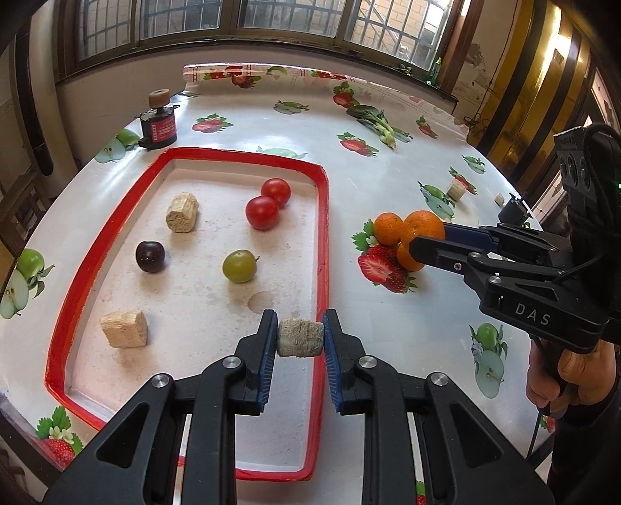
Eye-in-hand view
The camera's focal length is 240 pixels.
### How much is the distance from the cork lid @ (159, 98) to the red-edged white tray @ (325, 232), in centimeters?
Around 30.6 centimeters, point to point.

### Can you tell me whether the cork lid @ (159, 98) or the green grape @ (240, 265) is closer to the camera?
The green grape is closer.

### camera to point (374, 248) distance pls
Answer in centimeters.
Its depth is about 24.7 centimeters.

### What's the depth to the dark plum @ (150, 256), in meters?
That's 0.169 meters.

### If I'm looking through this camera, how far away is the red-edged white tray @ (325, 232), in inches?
Roughly 8.2 inches from the viewpoint.

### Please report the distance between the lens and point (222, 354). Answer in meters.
I'd say 0.156 meters.

